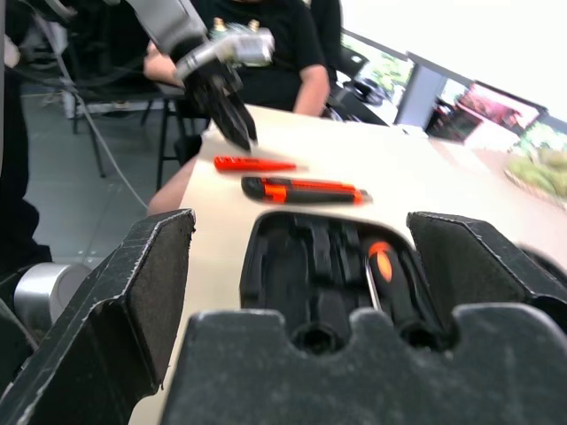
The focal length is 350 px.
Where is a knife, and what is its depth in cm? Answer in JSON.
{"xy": [301, 189], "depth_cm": 38.3}
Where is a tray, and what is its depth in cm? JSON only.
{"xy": [305, 266], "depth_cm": 28.5}
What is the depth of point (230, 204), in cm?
35.6
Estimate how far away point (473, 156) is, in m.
0.625
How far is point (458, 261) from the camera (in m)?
0.076
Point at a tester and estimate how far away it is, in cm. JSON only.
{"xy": [252, 163], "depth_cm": 41.6}
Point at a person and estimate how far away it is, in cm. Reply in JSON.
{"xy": [292, 34], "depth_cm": 97.4}
